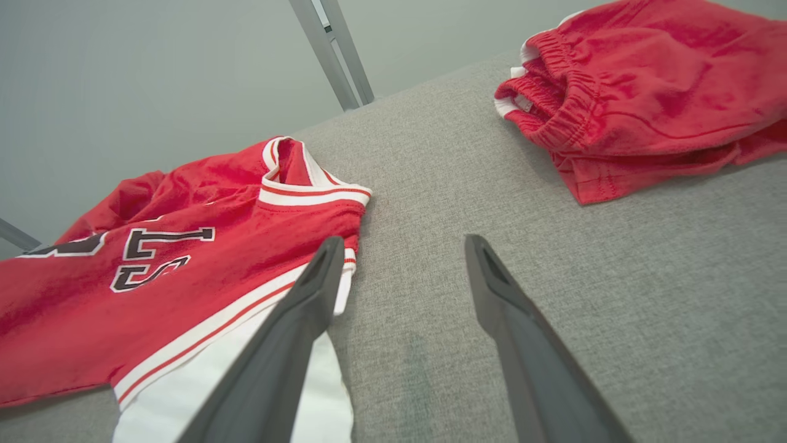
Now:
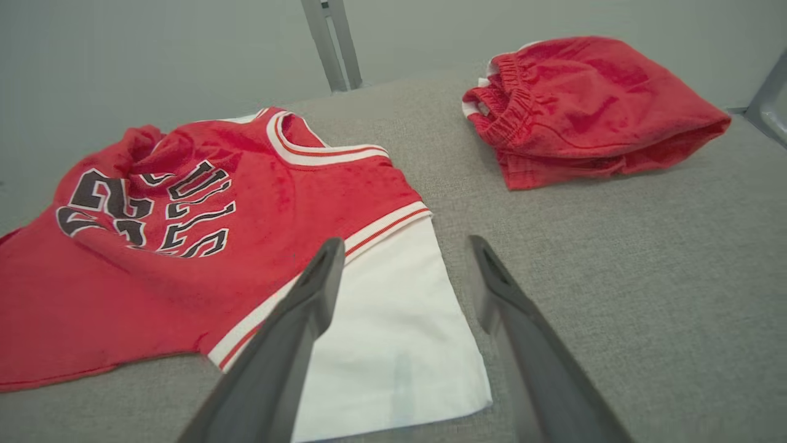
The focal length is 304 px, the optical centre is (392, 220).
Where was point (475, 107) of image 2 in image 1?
[512, 104]
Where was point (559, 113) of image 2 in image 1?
[644, 94]
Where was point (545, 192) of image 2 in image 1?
[631, 203]
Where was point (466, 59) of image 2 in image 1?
[482, 55]
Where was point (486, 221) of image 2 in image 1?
[557, 253]
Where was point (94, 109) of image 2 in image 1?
[115, 161]
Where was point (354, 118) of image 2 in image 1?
[367, 137]
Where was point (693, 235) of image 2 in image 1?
out of view
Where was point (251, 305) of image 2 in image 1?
hidden
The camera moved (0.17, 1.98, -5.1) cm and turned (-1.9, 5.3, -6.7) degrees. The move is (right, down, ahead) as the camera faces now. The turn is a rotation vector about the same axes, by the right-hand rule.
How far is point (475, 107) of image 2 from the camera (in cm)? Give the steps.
In image 1: (512, 104)
Lens distortion: small
With the camera's turn undone = (512, 104) rotated by (1.9, -5.3, 6.7) degrees = (495, 109)
Disparity in x = 495 - 475 = 20 px
Pixels from centre = 495 - 392 = 103 px
Depth = (focal length · move right - pixels from centre · move ahead) / disparity = (304 · 0.17 - 103 · (-5.1)) / 20 = (51.68 - (-525.3)) / 20 = 576.98 / 20 = 28.8 cm
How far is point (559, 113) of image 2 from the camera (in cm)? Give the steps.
In image 1: (644, 94)
Lens distortion: too large to triangulate
Estimated depth ≈ 20.0 cm
